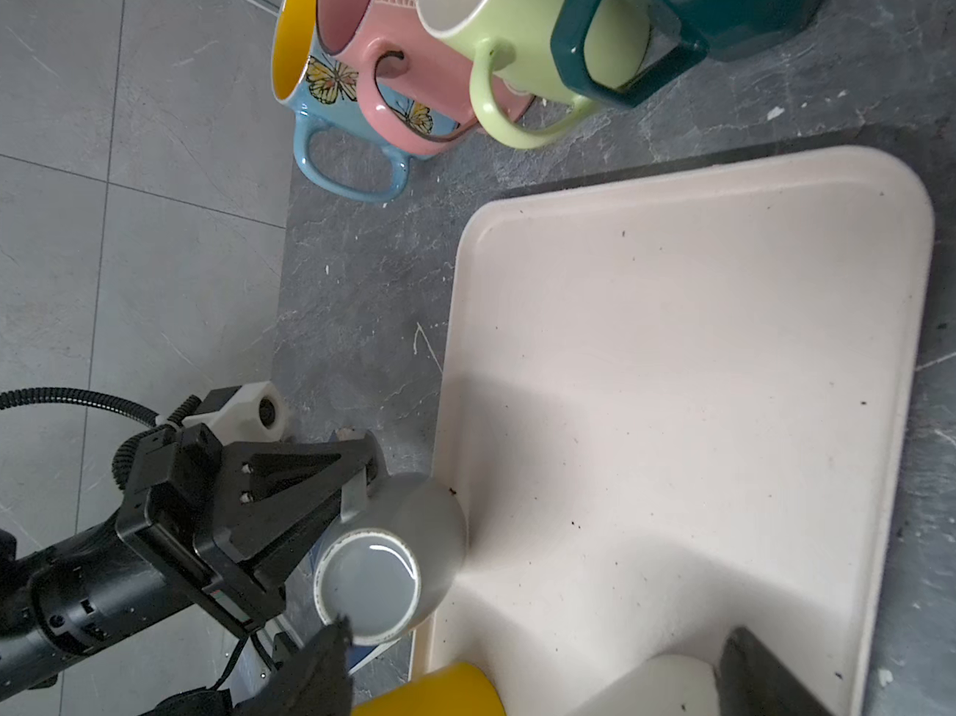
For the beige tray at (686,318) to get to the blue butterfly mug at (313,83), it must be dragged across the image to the left.
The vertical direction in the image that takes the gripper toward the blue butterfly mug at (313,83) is up.
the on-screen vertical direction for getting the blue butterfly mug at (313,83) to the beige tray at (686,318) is down
